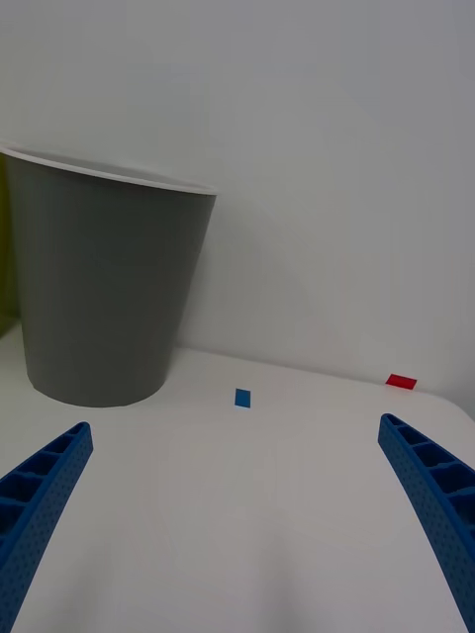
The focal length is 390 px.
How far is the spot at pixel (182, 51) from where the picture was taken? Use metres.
Roughly 0.425 m.
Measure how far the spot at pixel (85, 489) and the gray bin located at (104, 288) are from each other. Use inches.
Roughly 6.5 in.
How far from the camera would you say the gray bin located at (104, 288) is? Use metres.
Roughly 0.342 m.
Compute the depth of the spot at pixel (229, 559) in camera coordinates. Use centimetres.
Roughly 27.3 cm.
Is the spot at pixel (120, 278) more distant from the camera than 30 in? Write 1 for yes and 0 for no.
0
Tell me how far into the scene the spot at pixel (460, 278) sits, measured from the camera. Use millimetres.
Roughly 525 mm.
